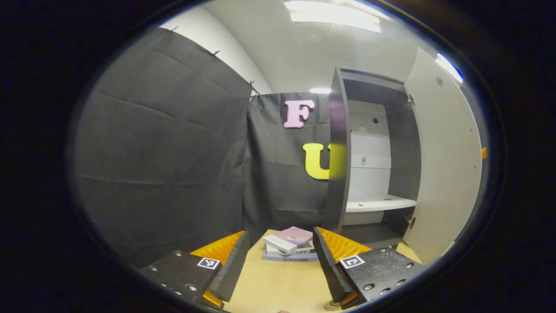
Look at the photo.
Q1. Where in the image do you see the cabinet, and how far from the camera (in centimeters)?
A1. (374, 156), 65.6 cm

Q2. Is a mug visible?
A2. No.

